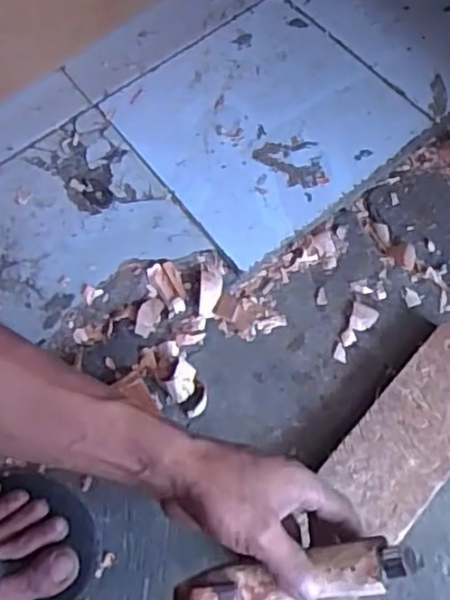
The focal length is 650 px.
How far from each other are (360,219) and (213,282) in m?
0.18

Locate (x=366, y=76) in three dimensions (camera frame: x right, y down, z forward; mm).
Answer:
(173, -271, 753)

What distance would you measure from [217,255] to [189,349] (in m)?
0.10

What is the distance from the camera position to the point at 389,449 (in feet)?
1.99

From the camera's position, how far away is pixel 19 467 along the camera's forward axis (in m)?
0.65

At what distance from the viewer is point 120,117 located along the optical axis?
76.1cm

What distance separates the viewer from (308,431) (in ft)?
2.09

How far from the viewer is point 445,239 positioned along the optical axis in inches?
27.38

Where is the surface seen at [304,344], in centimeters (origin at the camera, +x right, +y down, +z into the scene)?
(8.0, 3.9, 66.9)

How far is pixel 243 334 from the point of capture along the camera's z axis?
2.225ft

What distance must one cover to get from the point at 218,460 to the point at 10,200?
42.2 cm

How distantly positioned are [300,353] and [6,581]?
307 mm

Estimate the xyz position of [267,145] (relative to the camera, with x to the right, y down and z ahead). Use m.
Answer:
(0.050, -0.178, 0.731)

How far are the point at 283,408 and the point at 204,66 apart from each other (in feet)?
1.35

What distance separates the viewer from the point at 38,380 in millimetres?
453

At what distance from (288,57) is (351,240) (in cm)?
25.4

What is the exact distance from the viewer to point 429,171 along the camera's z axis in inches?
28.48

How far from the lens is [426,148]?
2.392 ft
